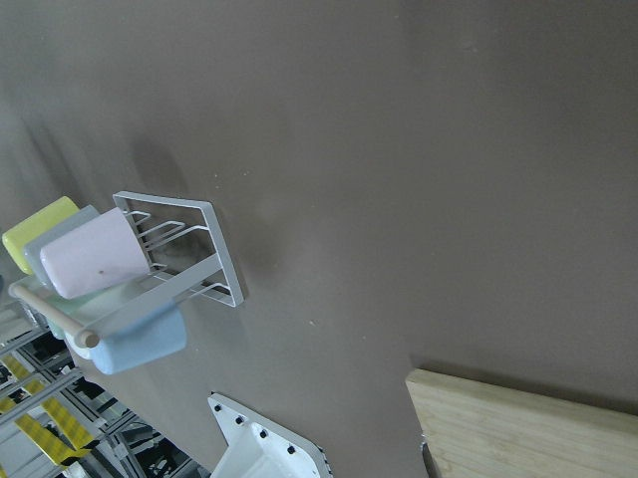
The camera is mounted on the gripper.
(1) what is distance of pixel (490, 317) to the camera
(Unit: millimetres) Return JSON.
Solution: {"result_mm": 321}
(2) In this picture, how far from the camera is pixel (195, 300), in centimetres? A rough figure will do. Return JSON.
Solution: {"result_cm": 66}
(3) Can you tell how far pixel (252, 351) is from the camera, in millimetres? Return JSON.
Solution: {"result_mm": 607}
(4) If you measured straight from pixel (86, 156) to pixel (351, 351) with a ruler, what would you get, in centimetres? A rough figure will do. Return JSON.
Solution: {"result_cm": 51}
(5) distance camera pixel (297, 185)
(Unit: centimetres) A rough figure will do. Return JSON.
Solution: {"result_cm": 39}
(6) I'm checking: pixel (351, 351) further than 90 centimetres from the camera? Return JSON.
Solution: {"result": false}
